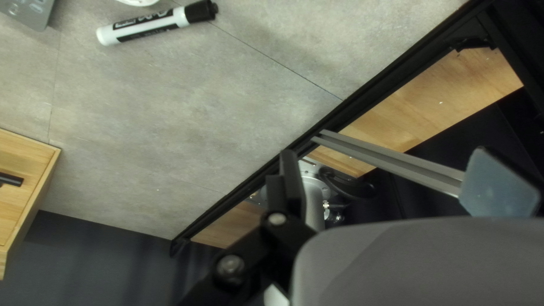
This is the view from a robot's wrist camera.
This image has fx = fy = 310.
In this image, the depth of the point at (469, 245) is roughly 0.075 m.
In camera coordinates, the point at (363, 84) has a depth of 0.348 m.
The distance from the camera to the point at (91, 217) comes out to 0.697 m.
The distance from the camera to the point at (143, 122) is 0.418 m.
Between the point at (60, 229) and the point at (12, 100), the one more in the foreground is the point at (12, 100).
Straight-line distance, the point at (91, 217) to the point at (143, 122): 0.411 m.
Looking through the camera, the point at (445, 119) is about 0.391 m away.
